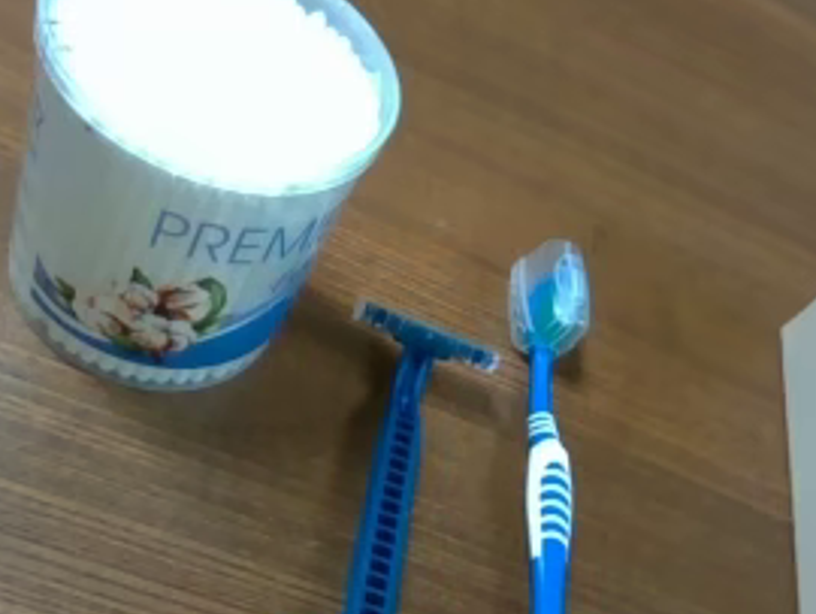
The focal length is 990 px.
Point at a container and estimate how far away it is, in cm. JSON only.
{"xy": [161, 258], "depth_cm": 21.3}
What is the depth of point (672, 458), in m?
0.31
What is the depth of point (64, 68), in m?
0.19
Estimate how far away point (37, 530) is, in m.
0.22
